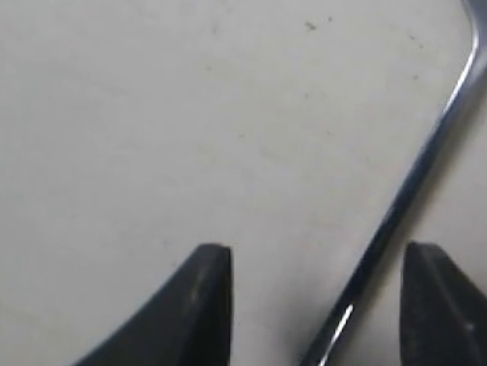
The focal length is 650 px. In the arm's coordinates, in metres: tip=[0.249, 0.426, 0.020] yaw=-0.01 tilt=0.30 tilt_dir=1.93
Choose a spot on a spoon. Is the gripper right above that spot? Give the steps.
Spoon: pixel (431, 157)
Going straight down, the gripper lands at: (331, 249)
Error right in the picture ≈ 0.022 m
Error up in the picture ≈ 0.022 m
Picture right, in the arm's axes = (cos(yaw), sin(yaw)) = (cos(-0.01), sin(-0.01)) = (1.000, -0.010)
Picture up, in the arm's axes = (-sin(yaw), cos(yaw)) = (0.010, 1.000)
Move = error right · picture right + error up · picture up = 0.022 · (1.000, -0.010) + 0.022 · (0.010, 1.000) = (0.022, 0.022) m
Target = tip + move = (0.249, 0.426) + (0.022, 0.022) = (0.271, 0.448) m
Length of the move = √(0.022² + 0.022²) = 0.031 m
Lined up (within 0.02 m)? 0.031 ≥ 0.02, so no
